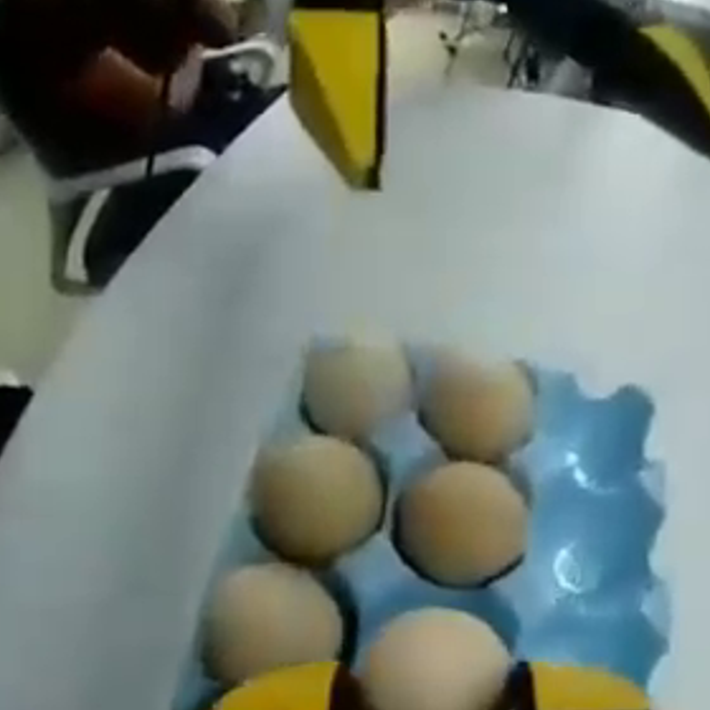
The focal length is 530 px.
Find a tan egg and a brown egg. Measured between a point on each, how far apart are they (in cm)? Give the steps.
Tan egg: at (315, 485), depth ≈ 15.1 cm
Brown egg: at (472, 404), depth ≈ 17.7 cm
Gap in the image plane ≈ 5.3 cm
Depth gap = 17.7 - 15.1 = 2.6 cm
Distance = √(gap in the image plane² + depth gap²) = √(5.3² + 2.6²) = 5.9 cm
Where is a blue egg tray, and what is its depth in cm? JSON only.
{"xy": [574, 612], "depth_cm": 15.4}
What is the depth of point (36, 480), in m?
0.20
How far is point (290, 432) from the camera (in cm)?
18.6
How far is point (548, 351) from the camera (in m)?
0.25
